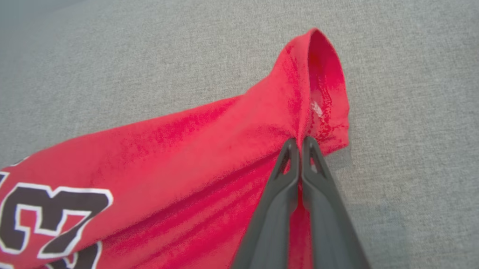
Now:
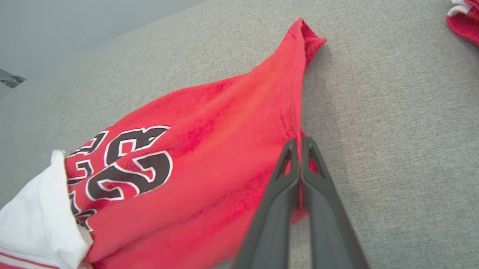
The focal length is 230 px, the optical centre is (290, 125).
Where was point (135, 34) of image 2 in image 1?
[80, 9]
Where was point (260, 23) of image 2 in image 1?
[248, 12]
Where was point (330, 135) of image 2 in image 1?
[342, 193]
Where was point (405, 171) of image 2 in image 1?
[443, 257]
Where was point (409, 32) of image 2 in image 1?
[451, 52]
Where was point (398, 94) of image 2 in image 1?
[436, 140]
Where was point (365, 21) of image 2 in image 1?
[392, 28]
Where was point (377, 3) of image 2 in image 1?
[408, 4]
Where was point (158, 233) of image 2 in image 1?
out of view
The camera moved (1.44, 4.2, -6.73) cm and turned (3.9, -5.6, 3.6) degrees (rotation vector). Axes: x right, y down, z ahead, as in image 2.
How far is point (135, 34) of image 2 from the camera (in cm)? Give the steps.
Match in image 1: (80, 9)
Lens distortion: too large to triangulate
Estimated depth ≈ 37.9 cm
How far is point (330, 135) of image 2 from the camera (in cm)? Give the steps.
Match in image 1: (342, 193)
Lens distortion: small
With the camera's turn undone = (342, 193) rotated by (-3.9, 5.6, -3.6) degrees = (373, 208)
Disparity in y = 208 − 135 = 73 px
Pixels from centre = 208 − 125 = 83 px
Depth = (focal length × move down − pixels from centre × move ahead) ÷ disparity = (230 × 4.2 − 83 × (-6.73)) ÷ 73 = (966 − (-558.59)) ÷ 73 = 1524.59 ÷ 73 = 20.9 cm
